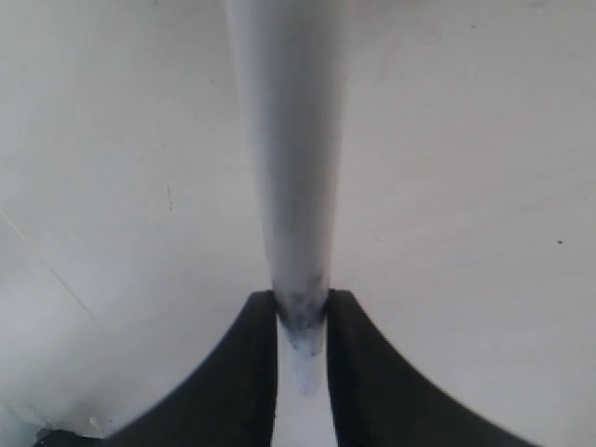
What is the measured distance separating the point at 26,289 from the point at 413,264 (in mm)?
511

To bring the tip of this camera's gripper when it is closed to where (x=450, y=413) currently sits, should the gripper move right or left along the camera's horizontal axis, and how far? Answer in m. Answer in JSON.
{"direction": "right", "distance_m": 0.020}

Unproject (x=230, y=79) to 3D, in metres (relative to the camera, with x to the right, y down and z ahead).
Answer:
(-0.028, -0.052, 0.196)

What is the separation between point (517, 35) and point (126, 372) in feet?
1.666

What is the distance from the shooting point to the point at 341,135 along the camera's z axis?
17.8 centimetres

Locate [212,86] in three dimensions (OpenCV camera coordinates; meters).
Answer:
(-0.037, -0.051, 0.203)

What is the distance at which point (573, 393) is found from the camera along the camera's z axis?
18.3cm

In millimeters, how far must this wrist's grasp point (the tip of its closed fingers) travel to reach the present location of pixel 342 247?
95

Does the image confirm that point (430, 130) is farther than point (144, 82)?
No

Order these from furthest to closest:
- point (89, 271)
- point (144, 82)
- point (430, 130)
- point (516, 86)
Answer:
1. point (89, 271)
2. point (144, 82)
3. point (430, 130)
4. point (516, 86)

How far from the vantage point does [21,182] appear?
1.235 ft

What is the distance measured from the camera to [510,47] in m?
0.132

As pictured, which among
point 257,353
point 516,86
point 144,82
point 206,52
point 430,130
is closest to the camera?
point 257,353

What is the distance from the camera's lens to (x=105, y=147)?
27.9cm

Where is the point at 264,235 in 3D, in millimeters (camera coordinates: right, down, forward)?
(-16, 16, 224)

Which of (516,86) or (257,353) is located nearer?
(257,353)

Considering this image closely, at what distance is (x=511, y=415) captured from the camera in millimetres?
209

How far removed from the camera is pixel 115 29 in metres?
0.219

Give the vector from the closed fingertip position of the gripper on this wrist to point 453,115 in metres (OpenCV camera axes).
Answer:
(0.050, -0.060, 0.031)

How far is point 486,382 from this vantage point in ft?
0.676

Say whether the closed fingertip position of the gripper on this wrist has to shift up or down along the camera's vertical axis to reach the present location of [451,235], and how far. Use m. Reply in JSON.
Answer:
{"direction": "up", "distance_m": 0.019}

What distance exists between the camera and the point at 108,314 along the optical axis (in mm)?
436

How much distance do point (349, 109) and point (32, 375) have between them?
87.7 centimetres

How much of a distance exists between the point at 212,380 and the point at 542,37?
121 millimetres

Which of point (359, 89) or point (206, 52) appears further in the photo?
point (206, 52)

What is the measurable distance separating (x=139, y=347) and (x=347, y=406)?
15.87 inches

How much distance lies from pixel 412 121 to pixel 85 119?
203 millimetres
